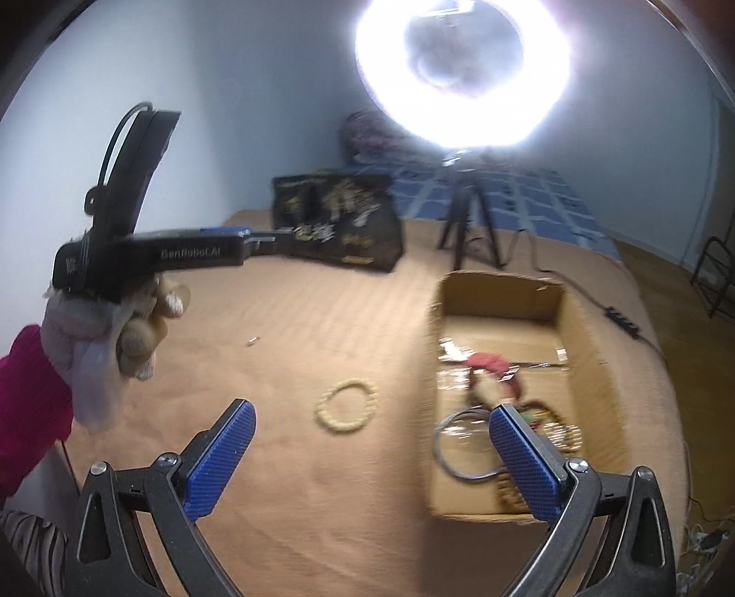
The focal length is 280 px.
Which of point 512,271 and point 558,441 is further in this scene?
point 512,271

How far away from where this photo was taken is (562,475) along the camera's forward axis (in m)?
0.059

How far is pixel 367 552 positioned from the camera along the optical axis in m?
0.169

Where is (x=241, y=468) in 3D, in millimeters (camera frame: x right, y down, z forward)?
(-125, 145, 229)

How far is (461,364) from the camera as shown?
0.293m

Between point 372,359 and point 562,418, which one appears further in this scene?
point 372,359

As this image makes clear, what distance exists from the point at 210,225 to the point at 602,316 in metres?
0.875

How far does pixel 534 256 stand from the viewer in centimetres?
45.6

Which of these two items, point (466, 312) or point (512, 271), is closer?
point (466, 312)

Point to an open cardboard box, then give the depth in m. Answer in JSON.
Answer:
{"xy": [592, 367], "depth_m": 0.219}

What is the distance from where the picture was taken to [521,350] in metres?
0.296

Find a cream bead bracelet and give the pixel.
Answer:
(347, 406)

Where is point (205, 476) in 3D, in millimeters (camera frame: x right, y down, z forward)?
(-50, 48, 66)

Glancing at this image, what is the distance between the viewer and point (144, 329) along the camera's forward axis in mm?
133

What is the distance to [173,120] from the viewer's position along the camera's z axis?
10.1 cm

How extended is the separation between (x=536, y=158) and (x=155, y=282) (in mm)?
1717

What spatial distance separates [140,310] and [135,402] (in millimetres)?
276

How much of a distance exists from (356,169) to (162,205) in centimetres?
79.9

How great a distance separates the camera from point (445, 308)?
34.7cm
